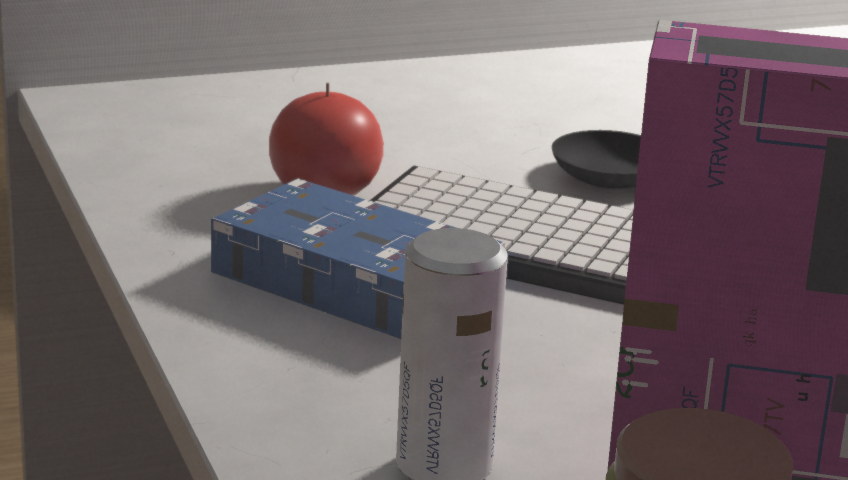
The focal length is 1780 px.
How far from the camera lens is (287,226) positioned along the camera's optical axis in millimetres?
1169

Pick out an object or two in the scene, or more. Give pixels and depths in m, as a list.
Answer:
- can [450, 354]: 0.918 m

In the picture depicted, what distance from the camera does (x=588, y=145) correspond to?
140.8cm

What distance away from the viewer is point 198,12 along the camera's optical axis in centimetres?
153.6

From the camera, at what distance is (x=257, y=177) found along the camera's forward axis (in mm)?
1349

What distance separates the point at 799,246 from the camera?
793mm

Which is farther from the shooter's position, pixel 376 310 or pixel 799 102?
pixel 376 310

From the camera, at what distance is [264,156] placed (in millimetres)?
1389

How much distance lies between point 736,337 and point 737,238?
0.049 metres

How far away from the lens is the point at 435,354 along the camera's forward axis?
3.018 feet

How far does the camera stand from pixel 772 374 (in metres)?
0.820

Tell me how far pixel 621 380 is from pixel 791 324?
0.274 ft

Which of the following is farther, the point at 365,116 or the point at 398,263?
the point at 365,116

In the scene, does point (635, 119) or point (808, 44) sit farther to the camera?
point (635, 119)

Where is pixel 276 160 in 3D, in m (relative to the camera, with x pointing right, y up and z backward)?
(-0.106, 0.057, -1.287)

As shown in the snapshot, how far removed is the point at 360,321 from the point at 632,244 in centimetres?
35.2

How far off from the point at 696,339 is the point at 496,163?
591mm

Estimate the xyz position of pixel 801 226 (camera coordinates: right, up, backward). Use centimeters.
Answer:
(16.7, 0.6, -79.0)
